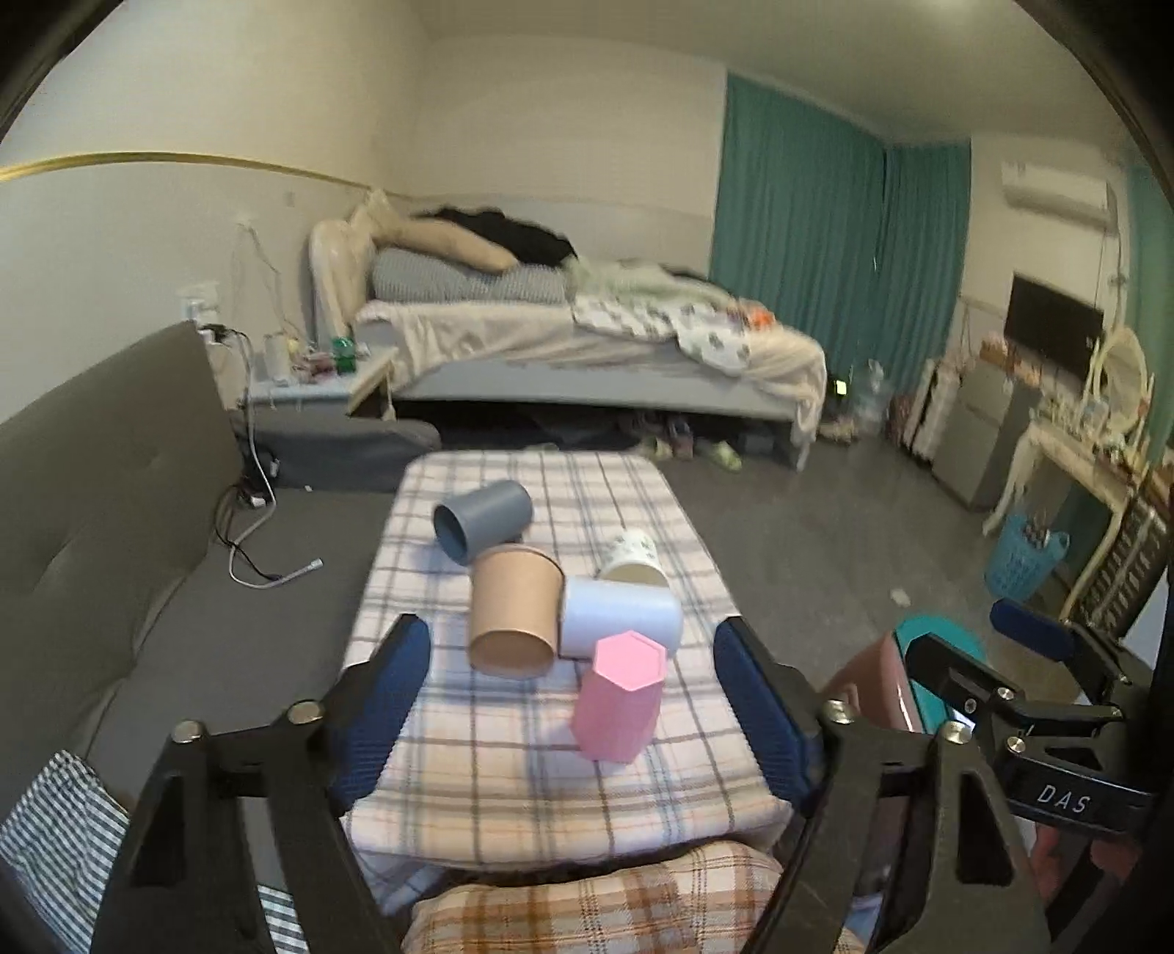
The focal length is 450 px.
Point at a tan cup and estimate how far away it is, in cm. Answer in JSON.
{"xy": [515, 601], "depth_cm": 35.3}
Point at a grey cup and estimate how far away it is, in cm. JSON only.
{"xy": [475, 521], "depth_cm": 47.3}
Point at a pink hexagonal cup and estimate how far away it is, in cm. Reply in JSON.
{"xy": [613, 723], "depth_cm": 28.1}
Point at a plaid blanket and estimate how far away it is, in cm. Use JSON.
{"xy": [486, 783], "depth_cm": 28.4}
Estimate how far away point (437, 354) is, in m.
1.587
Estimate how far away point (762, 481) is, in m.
1.827
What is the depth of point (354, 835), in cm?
22.8
